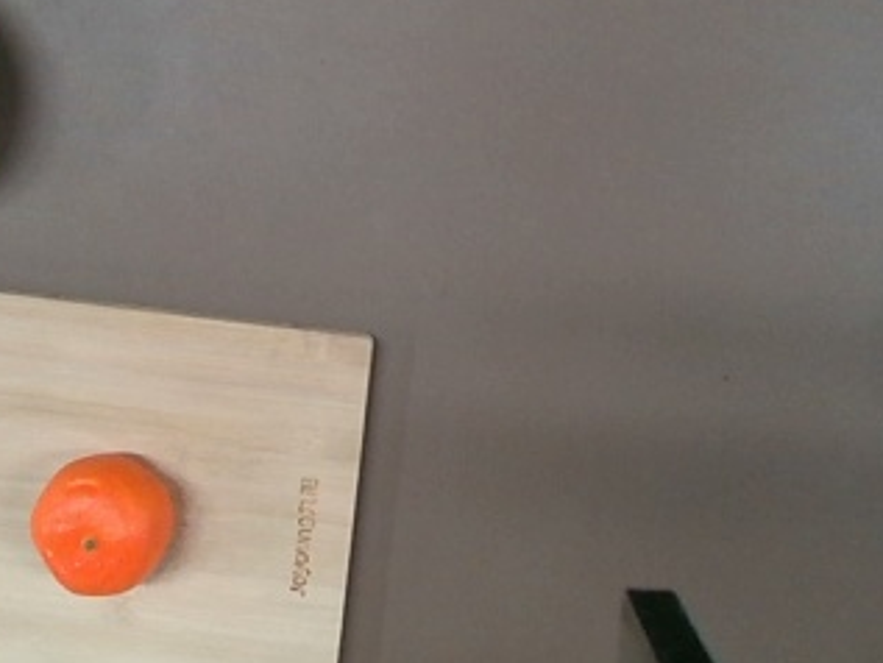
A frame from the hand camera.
The real-world width of the bright red-orange round fruit located at (101,519) is close to 74 mm.
The z-distance from the camera to the bright red-orange round fruit located at (101,519) is 563 mm.
